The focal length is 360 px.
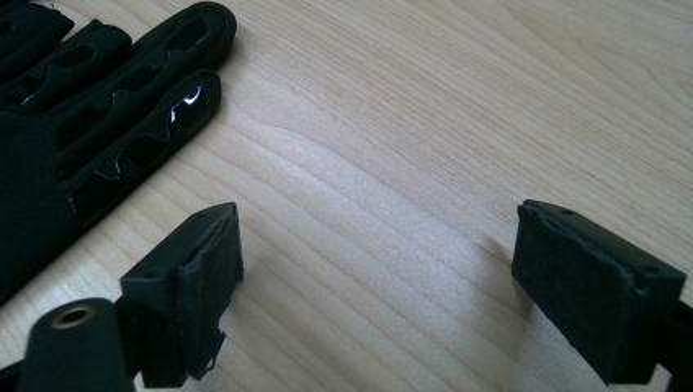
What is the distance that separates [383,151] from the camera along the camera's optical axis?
122 millimetres

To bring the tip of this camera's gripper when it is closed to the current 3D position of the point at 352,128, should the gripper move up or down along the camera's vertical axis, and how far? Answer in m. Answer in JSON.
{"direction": "up", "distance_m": 0.031}

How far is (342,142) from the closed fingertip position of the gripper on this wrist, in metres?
0.03

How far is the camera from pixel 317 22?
0.15 meters

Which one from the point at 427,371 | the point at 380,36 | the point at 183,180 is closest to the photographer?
the point at 427,371

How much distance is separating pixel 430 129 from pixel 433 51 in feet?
0.13

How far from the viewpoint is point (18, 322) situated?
0.10m

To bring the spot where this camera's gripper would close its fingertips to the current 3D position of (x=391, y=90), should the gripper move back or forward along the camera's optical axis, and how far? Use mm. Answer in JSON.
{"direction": "forward", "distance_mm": 23}

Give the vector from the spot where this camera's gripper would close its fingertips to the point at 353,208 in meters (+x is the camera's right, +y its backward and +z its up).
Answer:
(-0.006, 0.000, 0.003)

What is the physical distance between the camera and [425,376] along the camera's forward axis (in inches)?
3.66

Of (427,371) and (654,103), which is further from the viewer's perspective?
(654,103)

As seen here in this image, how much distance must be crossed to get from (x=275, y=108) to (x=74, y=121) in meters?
0.07

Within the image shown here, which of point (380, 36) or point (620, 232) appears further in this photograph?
point (380, 36)

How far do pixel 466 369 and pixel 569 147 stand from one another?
85mm

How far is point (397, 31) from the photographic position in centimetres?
15.0

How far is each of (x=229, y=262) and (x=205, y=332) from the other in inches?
0.70

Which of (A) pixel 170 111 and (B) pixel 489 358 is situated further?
(A) pixel 170 111

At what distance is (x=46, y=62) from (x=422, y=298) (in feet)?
0.49

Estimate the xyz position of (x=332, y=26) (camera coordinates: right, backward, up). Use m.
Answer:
(-0.006, -0.152, 0.072)

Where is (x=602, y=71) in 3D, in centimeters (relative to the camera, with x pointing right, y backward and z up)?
(10.3, -14.2, 5.0)

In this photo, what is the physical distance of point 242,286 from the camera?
0.335 feet

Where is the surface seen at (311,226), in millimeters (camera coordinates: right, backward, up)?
(-11, -110, -9)

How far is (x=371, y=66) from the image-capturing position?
0.14m

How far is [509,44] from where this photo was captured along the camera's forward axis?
0.484ft

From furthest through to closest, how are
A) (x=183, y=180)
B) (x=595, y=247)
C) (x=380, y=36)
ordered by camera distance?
(x=380, y=36) > (x=183, y=180) > (x=595, y=247)

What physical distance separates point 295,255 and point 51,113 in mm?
94

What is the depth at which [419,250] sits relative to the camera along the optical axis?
0.350 ft
